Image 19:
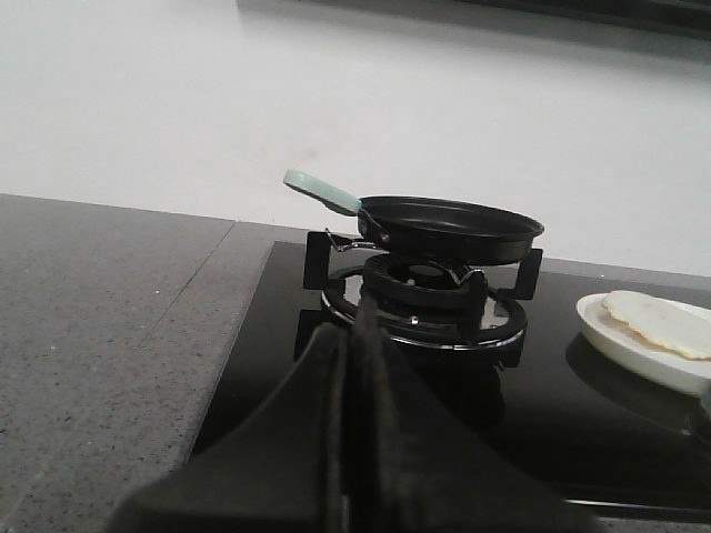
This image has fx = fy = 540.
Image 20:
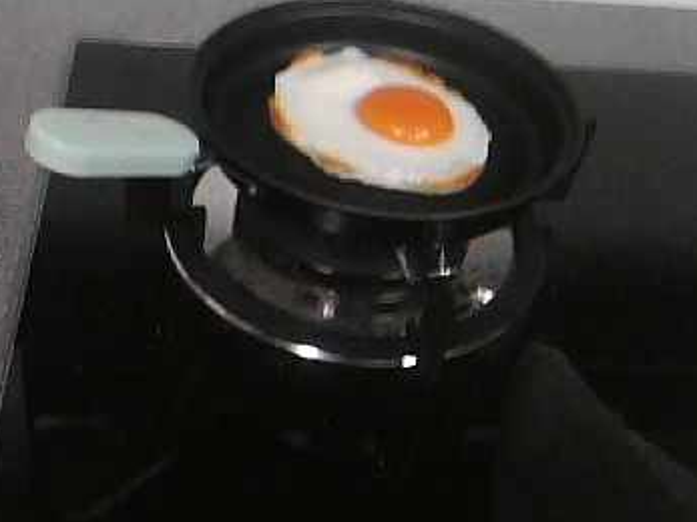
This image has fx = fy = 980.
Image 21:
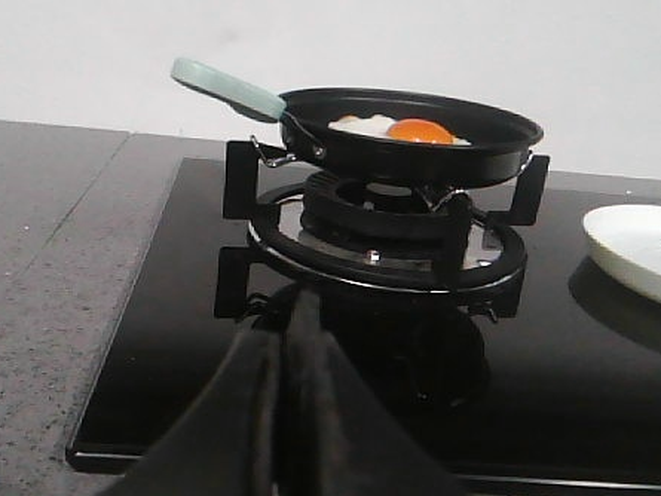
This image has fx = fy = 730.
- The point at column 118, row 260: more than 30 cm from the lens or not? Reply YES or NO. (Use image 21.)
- YES
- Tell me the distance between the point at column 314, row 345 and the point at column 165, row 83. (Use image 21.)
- The point at column 165, row 83 lies at a distance from the point at column 314, row 345 of about 62.1 cm.
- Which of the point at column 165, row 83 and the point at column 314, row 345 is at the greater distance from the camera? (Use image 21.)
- Between the point at column 165, row 83 and the point at column 314, row 345, the greater distance from the camera belongs to the point at column 165, row 83.
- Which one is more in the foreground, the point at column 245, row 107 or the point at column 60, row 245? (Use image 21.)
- Of the point at column 245, row 107 and the point at column 60, row 245, nearest the camera position is the point at column 245, row 107.
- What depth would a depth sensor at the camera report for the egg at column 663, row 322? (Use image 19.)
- The distance between the lens and the egg at column 663, row 322 is 45.2 cm.
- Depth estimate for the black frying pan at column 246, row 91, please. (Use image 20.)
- Along the camera's viewing axis, the black frying pan at column 246, row 91 is 42.2 cm out.
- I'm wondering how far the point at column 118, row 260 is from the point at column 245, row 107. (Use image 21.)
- Measured in 3D, the distance from the point at column 245, row 107 to the point at column 118, row 260 is 12.1 cm.
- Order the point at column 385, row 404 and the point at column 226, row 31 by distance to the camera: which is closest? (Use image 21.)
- Looking at the point at column 385, row 404 and the point at column 226, row 31, the camera sits closer to the point at column 385, row 404.
